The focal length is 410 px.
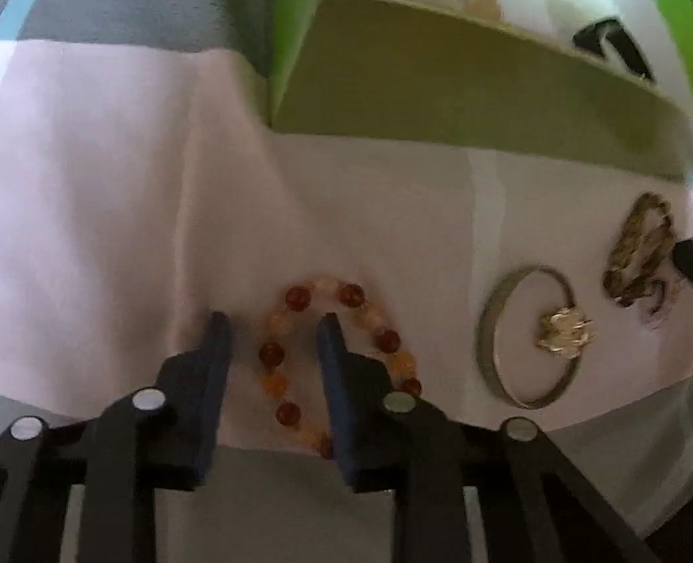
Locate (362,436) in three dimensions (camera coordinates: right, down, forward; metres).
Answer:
(0.004, 0.031, 0.078)

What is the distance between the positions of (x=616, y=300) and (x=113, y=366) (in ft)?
0.731

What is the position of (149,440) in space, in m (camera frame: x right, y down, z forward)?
(-0.034, 0.030, 0.064)

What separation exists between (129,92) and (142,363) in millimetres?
91

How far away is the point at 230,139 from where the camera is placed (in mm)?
123

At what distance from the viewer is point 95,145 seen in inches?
4.29

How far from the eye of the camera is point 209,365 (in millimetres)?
85

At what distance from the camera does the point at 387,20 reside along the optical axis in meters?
0.072

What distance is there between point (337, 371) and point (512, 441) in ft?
0.145

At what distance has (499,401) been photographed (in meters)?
0.153

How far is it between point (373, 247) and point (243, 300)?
0.151 feet

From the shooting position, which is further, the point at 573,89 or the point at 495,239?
the point at 495,239

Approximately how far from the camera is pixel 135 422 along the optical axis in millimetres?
64

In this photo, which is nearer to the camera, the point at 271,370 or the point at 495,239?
the point at 271,370

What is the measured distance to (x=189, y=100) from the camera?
0.120 meters

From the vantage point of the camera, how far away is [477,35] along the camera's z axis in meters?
0.077

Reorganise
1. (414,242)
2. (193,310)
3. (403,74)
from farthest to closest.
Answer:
(414,242), (193,310), (403,74)
